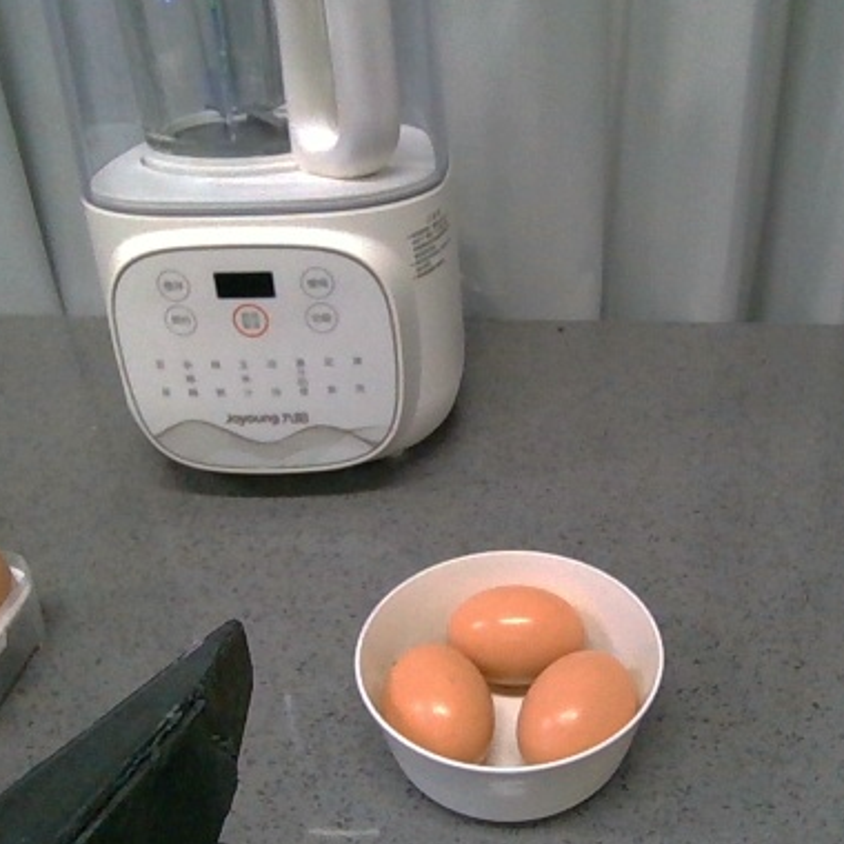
Right now, the top egg at (514, 629) is 27.0 cm from the gripper tips.
Relative to my fingers, the bowl at (505, 789) is on my left.
The forward distance from the fingertips along the tool axis to the bowl at (505, 789) is 13.0 cm.
